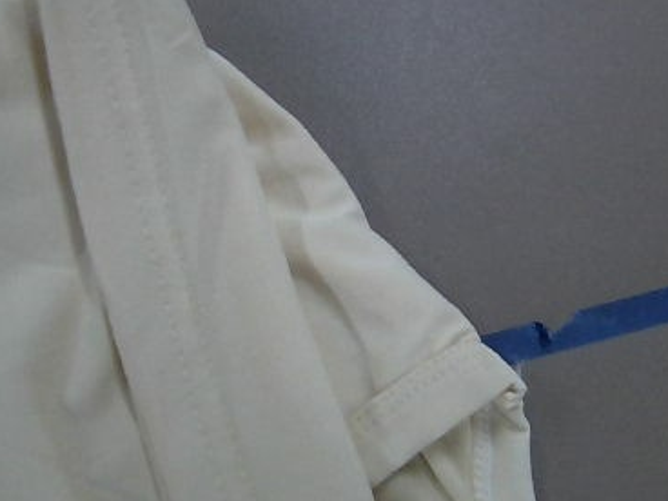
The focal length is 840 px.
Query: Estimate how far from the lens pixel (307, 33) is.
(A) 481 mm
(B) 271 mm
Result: B
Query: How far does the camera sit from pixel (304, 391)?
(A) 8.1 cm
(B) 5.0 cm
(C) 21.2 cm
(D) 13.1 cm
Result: C
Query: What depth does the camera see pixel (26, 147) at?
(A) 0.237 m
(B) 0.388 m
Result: A
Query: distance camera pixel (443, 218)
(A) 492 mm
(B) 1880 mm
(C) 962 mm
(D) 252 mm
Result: D
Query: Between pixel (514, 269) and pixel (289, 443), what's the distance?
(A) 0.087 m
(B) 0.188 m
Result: A
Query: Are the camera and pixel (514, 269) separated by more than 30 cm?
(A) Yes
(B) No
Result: B
